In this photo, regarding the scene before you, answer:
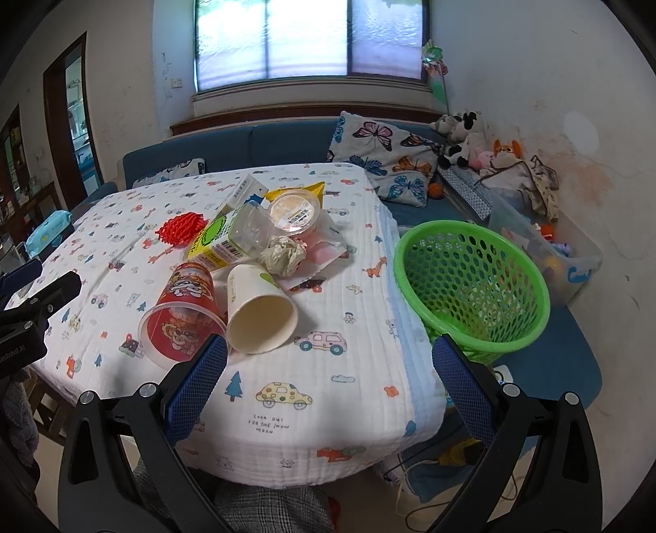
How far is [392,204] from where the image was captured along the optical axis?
1.166 metres

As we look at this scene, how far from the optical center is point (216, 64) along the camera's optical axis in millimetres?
1532

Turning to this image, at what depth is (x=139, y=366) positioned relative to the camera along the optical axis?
213mm

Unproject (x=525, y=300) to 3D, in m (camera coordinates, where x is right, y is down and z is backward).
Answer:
(0.336, 0.063, -0.338)

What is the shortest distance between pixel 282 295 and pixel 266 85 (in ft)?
6.895

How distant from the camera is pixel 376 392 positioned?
21.0cm

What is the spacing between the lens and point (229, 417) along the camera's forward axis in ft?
0.613

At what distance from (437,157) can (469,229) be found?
3.379ft

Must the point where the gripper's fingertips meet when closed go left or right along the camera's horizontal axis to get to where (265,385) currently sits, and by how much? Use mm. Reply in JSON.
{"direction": "left", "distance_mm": 62}

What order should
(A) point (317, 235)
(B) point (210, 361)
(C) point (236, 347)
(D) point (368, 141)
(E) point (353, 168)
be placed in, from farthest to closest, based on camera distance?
1. (D) point (368, 141)
2. (E) point (353, 168)
3. (A) point (317, 235)
4. (C) point (236, 347)
5. (B) point (210, 361)

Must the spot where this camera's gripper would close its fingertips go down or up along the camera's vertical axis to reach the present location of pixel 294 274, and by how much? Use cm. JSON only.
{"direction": "up", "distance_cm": 2.4}

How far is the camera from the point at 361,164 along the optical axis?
1226 millimetres

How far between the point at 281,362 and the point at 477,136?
4.572 feet

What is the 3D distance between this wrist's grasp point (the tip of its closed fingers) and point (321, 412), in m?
0.116

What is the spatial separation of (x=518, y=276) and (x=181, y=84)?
239.4 centimetres

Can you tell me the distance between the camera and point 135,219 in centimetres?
49.9

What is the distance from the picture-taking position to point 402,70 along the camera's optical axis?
162.7 cm

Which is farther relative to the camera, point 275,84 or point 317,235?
point 275,84

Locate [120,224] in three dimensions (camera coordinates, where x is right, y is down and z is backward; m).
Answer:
(-0.549, -0.103, -0.487)

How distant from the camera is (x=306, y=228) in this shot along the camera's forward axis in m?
0.295

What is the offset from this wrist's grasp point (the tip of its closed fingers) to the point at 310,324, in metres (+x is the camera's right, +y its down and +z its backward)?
(-0.022, 0.030, -0.144)

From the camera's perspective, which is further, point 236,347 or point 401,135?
point 401,135

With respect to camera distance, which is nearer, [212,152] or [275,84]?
[212,152]

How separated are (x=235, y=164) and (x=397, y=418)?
1.520 metres

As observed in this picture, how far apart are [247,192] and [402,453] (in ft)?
1.827

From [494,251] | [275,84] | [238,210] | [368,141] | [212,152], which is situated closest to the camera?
[238,210]

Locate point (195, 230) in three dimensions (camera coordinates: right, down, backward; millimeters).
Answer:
(-220, -56, -368)
